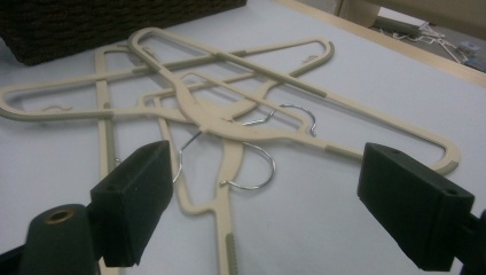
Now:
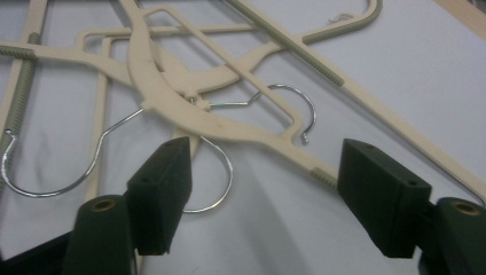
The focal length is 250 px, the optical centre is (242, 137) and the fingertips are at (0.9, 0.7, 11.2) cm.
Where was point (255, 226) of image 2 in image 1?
[299, 191]
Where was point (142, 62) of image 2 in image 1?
[190, 104]
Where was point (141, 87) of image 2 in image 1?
[195, 119]
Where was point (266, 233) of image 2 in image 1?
[308, 192]
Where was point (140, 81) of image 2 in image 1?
[193, 116]
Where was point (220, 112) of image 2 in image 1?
[251, 127]
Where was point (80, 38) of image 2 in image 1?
[140, 99]
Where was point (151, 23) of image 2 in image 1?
[184, 83]
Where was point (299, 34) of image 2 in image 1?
[286, 72]
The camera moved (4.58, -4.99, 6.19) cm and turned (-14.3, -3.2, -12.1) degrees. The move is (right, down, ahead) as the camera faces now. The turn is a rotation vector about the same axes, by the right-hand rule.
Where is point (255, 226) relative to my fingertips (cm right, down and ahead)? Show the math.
Match in image 1: (299, 191)
Lens distortion: small
Corrected for the turn = (299, 191) rotated by (14.3, 3.2, 12.1) degrees = (306, 141)
Parallax in y = 141 − 226 = -85 px
Pixels from centre = 141 − 137 = 4 px
Depth = (focal length × move down − pixels from centre × move ahead) / parallax = (250 × (-4.99) − 4 × 6.19) / (-85) = (-1247.5 − 24.76) / (-85) = -1272.26 / (-85) = 15.0 cm
Right of the camera = (x − centre x) × depth / focal length = (255 − 242) × 15.0 / 250 = 0.8 cm
Down from the camera = (y − centre y) × depth / focal length = (226 − 137) × 15.0 / 250 = 5.3 cm
Offset = (right, down, depth) − fingertips = (0.8, 5.3, 15.0) − (0.9, 0.7, 11.2) = (-0.1, 4.6, 3.8) cm
Would closing now pinch that exact spot? no
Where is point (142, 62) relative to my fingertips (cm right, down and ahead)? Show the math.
Match in image 1: (190, 104)
Lens distortion: small
Corrected for the turn = (190, 104) rotated by (14.3, 3.2, 12.1) degrees = (217, 28)
Parallax in x = 217 − 142 = 75 px
Pixels from centre = 217 − 242 = -25 px
Depth = (focal length × move right − pixels from centre × move ahead) / parallax = (250 × 4.58 − (-25) × 6.19) / 75 = (1145 − (-154.75)) / 75 = 1299.75 / 75 = 17.3 cm
Right of the camera = (x − centre x) × depth / focal length = (142 − 242) × 17.3 / 250 = -6.9 cm
Down from the camera = (y − centre y) × depth / focal length = (62 − 137) × 17.3 / 250 = -5.2 cm
Offset = (right, down, depth) − fingertips = (-6.9, -5.2, 17.3) − (0.9, 0.7, 11.2) = (-7.8, -5.9, 6.1) cm
Would closing now pinch that exact spot? no
